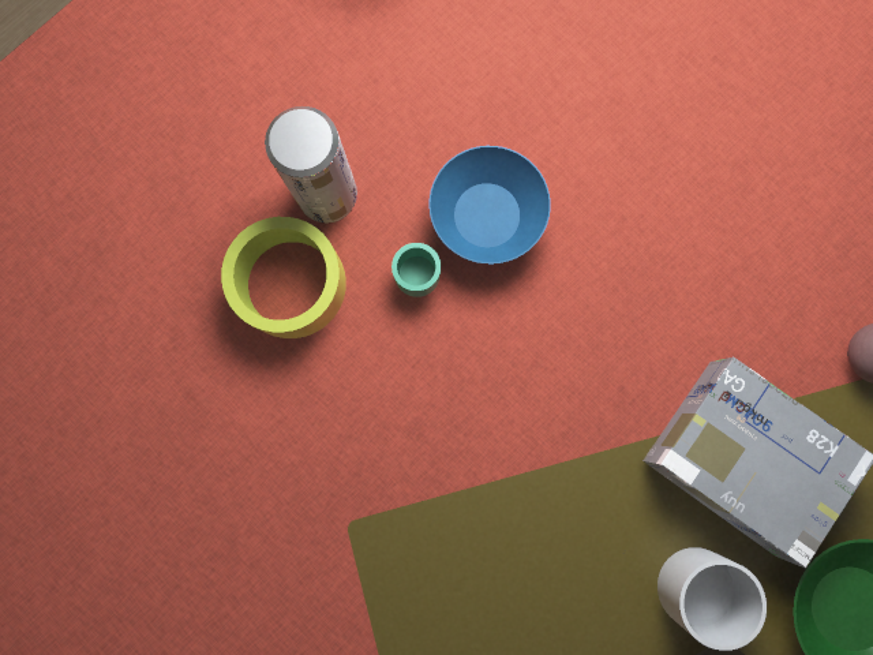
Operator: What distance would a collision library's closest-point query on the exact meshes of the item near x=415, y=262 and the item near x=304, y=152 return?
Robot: 6.0cm
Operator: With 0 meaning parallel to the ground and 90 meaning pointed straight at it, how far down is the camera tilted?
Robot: 83°
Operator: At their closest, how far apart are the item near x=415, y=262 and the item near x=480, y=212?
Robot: 1.1cm
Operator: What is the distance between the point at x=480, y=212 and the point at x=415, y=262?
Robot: 7.2cm
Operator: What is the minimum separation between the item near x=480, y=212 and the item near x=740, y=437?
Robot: 18.0cm
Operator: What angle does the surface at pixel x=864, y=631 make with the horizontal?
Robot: 0°
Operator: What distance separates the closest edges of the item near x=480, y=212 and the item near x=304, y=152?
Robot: 6.5cm
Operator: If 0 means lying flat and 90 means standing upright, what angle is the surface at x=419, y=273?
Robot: 0°
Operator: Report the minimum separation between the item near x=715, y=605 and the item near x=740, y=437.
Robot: 2.7cm
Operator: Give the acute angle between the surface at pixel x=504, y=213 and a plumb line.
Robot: 90°
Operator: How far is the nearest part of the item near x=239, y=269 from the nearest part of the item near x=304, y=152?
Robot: 1.2cm
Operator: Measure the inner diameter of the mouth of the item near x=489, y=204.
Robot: 9.8cm
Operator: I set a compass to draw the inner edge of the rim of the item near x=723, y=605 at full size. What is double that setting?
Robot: 5.9cm
